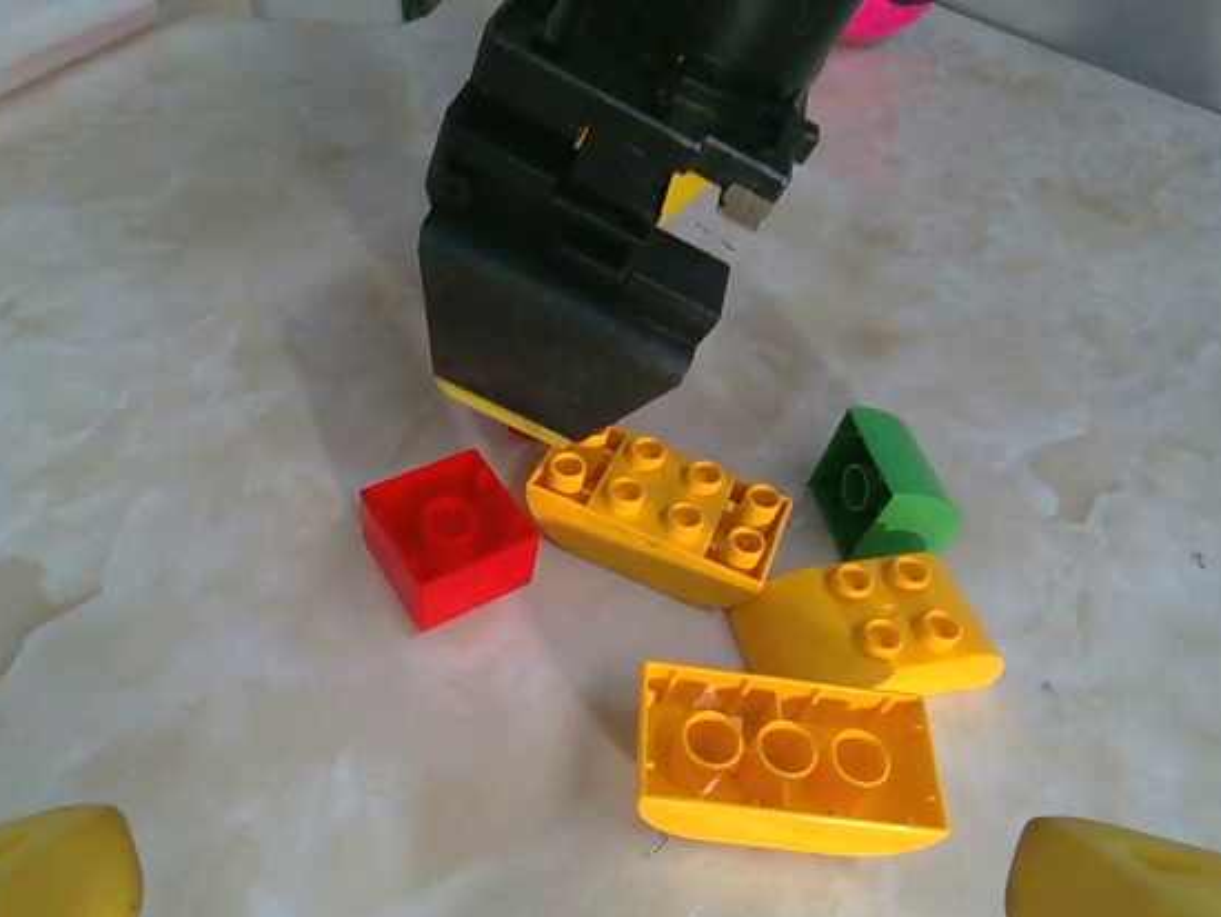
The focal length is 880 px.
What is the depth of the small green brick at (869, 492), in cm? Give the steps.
Actual size ≈ 3.2 cm
Opposite edges: (824, 515), (930, 462)
Size in the image = √((930 - 824)² + (515 - 462)²) = 119 px
Depth = focal length × actual size / size in the image = 880 × 3.2 / 119 = 23.7 cm
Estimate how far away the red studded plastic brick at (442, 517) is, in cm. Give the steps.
Actual size ≈ 3.6 cm
Opposite edges: (420, 468), (483, 603)
Size in the image = √((483 - 420)² + (603 - 468)²) = 149 px
Depth = focal length × actual size / size in the image = 880 × 3.6 / 149 = 21.3 cm
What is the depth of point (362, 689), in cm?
20.0
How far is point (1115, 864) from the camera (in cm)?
7.8
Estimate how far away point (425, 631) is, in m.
0.210
